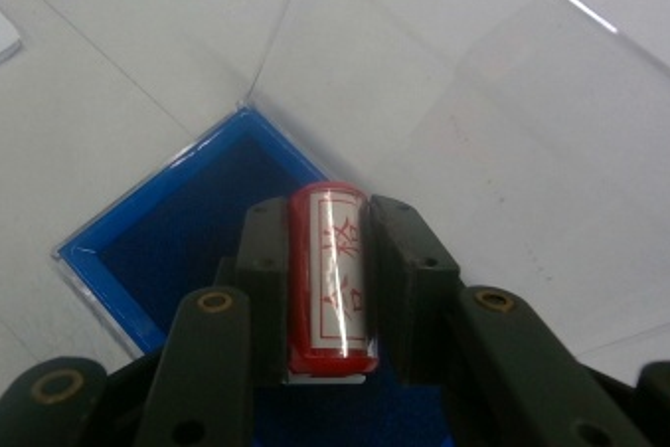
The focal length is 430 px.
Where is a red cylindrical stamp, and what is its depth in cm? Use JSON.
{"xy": [333, 345], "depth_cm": 8.2}
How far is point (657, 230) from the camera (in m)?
0.182
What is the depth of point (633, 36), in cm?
22.0
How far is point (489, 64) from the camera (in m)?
0.201
